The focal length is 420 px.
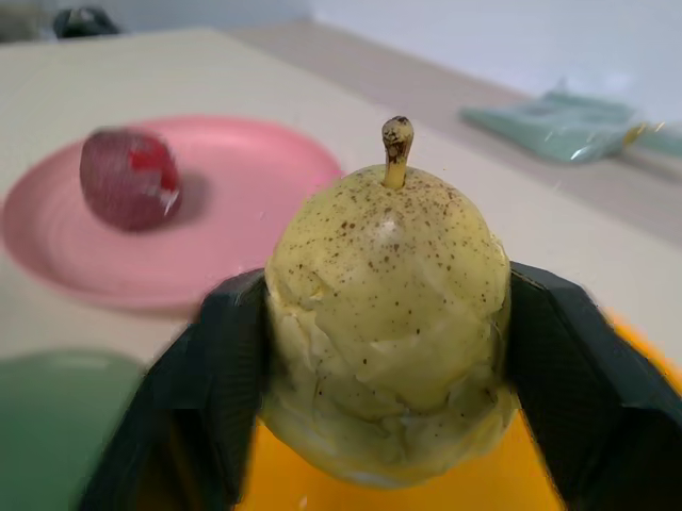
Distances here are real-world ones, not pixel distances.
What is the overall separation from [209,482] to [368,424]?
0.029 metres

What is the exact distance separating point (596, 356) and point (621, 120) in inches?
17.81

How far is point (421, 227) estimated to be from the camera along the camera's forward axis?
0.074 meters

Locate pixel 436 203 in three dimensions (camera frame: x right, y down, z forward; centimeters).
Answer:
(1.9, -0.9, 7.8)

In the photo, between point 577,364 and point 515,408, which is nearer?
point 577,364

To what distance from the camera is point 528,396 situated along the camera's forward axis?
77 mm

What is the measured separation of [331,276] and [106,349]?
15.4 cm

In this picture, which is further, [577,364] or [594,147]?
[594,147]

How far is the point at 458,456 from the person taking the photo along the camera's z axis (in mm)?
79

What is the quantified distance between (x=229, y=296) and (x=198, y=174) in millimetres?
236

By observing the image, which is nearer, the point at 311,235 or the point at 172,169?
the point at 311,235

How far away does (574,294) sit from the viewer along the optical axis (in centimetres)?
7.4

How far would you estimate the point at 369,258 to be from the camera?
0.073 m

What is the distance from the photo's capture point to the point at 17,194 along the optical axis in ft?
0.786

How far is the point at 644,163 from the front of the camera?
36.9 centimetres

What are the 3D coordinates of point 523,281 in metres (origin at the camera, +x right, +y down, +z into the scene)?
(0.036, 0.005, 0.080)

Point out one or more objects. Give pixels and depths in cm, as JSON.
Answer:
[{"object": "pale yellow bumpy pear-shaped toy", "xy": [386, 325], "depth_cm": 7.1}]

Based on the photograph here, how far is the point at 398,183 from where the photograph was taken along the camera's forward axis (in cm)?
7.9
